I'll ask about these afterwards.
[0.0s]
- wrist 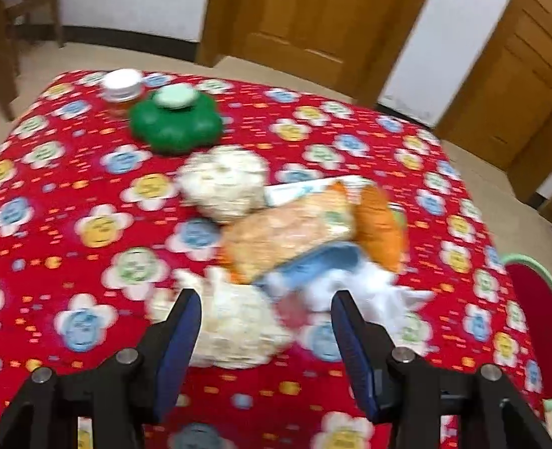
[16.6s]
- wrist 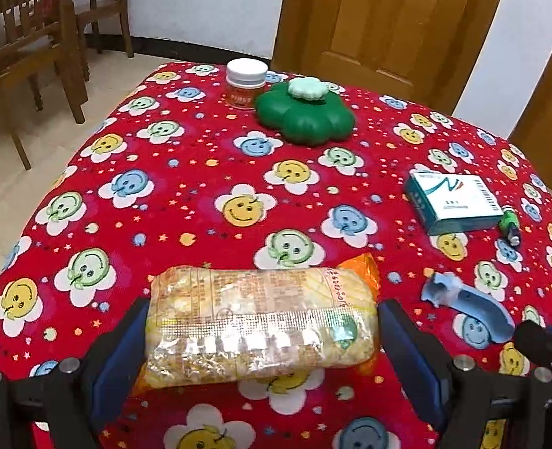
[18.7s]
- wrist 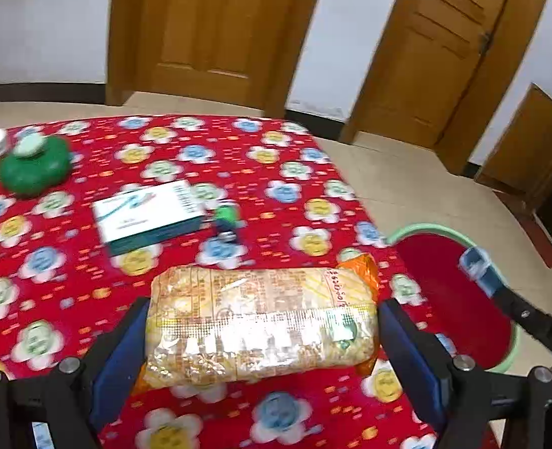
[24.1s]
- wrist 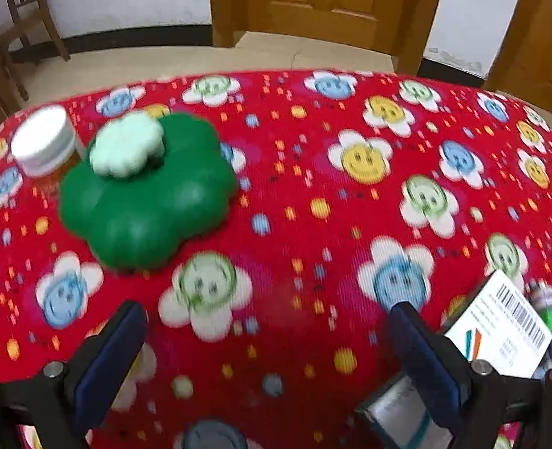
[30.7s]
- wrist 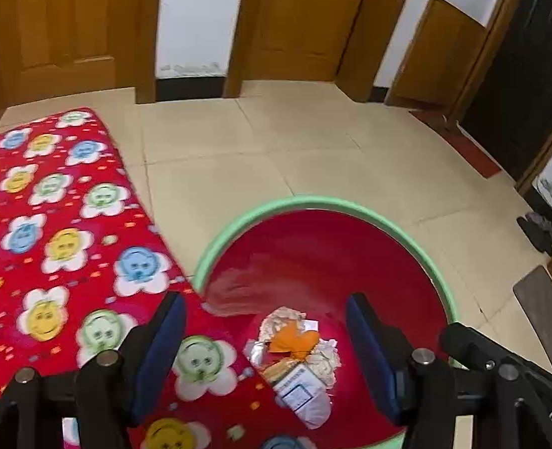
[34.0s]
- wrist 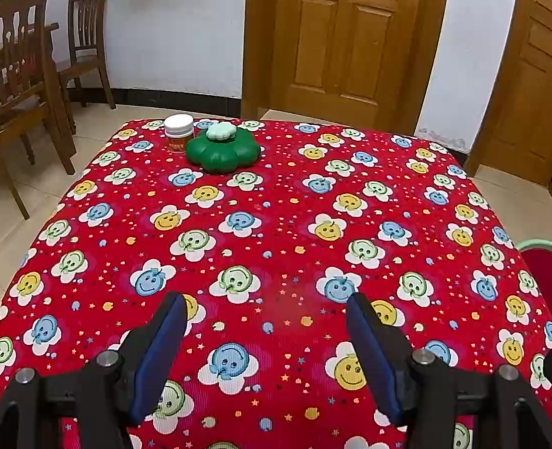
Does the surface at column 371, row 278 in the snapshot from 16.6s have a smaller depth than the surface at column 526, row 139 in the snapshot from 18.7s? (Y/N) Y
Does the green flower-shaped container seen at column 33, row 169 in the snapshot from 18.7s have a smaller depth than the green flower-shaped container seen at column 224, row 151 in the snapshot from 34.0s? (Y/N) Y
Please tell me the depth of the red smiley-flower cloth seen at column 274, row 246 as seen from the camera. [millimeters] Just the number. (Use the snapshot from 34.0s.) 282
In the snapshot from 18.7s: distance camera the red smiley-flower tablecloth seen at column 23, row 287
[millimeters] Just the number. 181
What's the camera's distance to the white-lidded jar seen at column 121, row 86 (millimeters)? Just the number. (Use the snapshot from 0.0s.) 246
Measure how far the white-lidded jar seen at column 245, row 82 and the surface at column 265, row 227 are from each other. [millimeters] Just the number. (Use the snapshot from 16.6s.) 156
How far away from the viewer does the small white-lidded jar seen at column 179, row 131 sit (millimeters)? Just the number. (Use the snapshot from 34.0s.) 375
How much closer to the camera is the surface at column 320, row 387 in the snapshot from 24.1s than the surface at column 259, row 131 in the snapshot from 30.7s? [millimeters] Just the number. 1255
